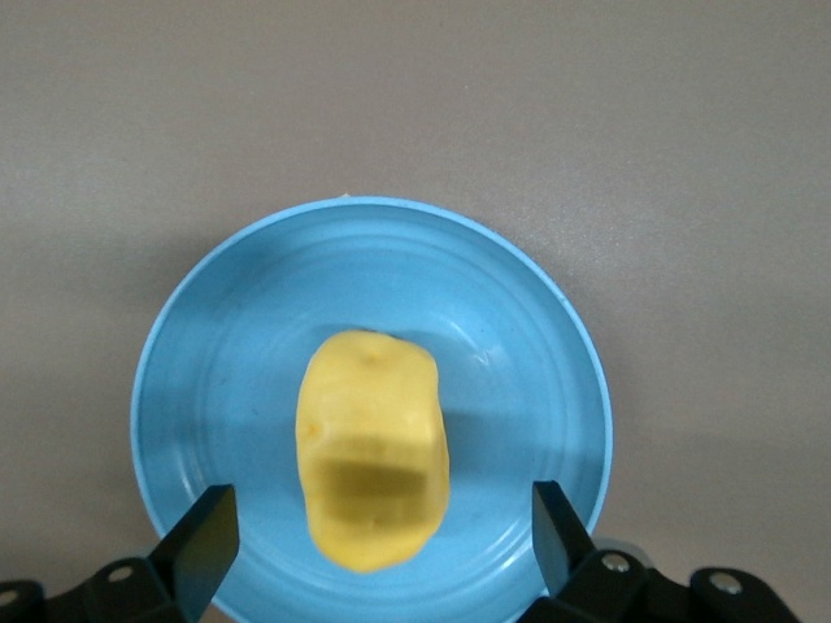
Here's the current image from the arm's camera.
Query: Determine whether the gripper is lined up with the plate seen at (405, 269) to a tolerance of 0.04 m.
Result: no
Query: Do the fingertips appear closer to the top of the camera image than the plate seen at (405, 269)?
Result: no
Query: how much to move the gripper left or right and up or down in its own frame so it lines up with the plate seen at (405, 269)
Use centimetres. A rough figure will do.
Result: right 1 cm, up 7 cm
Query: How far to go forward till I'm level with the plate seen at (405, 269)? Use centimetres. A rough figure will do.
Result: 5 cm
